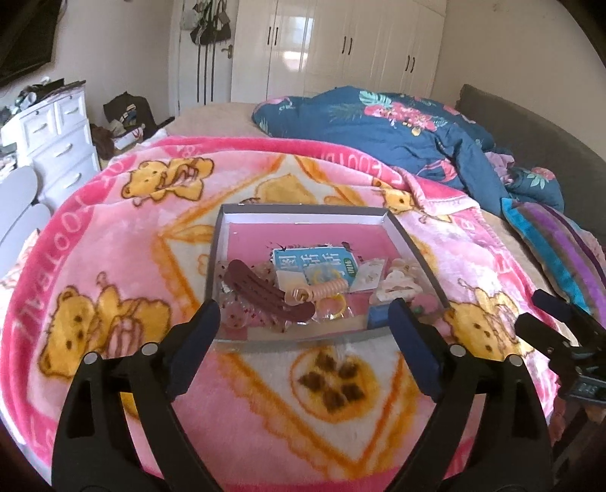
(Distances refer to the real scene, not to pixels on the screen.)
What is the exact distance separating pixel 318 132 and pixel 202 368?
2.013 ft

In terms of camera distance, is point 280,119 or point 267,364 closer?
point 267,364

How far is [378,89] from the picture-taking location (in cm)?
217.2

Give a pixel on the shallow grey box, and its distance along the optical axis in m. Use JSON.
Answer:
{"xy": [402, 231], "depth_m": 0.381}

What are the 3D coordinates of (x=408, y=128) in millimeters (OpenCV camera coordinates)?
(292, -314, 544)

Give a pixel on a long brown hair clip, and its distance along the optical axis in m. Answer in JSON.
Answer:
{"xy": [265, 293], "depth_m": 0.251}

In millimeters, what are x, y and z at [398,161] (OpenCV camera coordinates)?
(255, -216, 563)

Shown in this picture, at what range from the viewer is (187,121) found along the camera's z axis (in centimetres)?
91.4

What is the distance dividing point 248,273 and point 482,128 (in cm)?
146.7

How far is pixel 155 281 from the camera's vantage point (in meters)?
0.264

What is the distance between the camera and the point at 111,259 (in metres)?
0.268

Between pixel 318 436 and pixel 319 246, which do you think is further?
pixel 319 246

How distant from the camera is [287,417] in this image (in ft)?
0.577

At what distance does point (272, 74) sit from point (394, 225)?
2422 millimetres

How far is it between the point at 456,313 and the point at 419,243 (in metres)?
0.157

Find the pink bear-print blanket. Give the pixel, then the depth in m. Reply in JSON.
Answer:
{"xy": [114, 246], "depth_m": 0.285}

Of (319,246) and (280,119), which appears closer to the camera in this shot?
(319,246)

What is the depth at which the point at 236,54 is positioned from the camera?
5.870 ft

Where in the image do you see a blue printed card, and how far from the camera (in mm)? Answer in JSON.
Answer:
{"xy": [314, 261], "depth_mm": 336}

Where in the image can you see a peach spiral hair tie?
(322,291)

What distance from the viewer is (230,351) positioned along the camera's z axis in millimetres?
222

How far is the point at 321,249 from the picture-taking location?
14.14 inches
